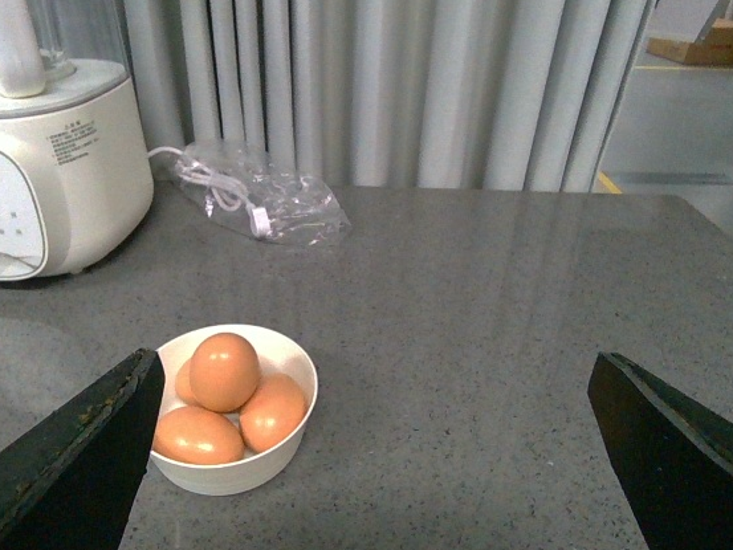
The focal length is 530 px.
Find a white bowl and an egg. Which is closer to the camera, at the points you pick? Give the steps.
White bowl: at (280, 354), depth ≈ 37.6 cm
Egg: at (192, 434), depth ≈ 30.9 cm
Compare the depths: 30.9 < 37.6
Closer to the camera: egg
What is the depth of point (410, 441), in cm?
35.3
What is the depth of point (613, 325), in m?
0.46
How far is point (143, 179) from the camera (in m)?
0.58
